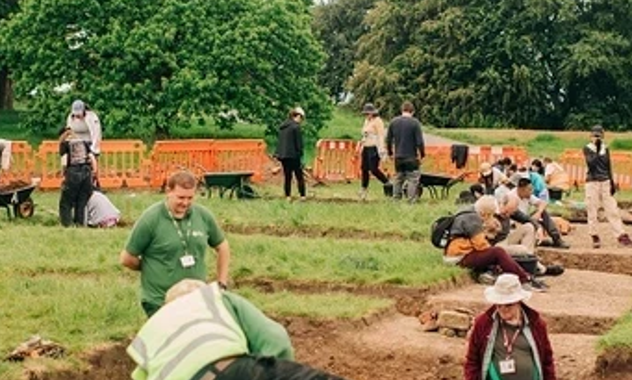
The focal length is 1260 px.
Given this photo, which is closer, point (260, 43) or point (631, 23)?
point (260, 43)

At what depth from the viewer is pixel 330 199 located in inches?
1050

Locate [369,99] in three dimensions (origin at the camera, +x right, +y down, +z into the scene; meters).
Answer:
(2.83, -4.78, 66.51)

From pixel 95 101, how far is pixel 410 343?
24714 mm

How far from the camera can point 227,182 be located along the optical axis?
25.9 metres

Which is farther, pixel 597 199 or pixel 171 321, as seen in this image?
pixel 597 199

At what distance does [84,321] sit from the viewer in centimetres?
1195

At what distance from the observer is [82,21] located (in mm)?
36755

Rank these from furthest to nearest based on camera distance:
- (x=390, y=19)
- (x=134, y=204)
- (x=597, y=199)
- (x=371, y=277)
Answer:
(x=390, y=19), (x=134, y=204), (x=597, y=199), (x=371, y=277)

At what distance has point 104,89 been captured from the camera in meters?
35.7

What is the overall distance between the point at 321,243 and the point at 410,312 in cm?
446

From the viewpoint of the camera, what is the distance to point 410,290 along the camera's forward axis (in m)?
15.0

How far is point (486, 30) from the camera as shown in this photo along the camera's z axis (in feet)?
217

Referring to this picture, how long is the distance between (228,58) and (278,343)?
29.4 metres

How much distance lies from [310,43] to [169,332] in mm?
31154

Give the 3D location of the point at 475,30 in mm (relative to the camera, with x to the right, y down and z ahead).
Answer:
(8284, -8276, 65609)

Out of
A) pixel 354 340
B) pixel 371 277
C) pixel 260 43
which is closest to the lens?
pixel 354 340

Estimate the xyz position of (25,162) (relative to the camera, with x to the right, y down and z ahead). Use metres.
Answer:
(-6.62, -0.63, 28.85)

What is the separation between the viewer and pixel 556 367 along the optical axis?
11.4 meters

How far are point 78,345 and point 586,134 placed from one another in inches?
1854

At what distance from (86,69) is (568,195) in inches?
573

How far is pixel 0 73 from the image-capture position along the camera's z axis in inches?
1894
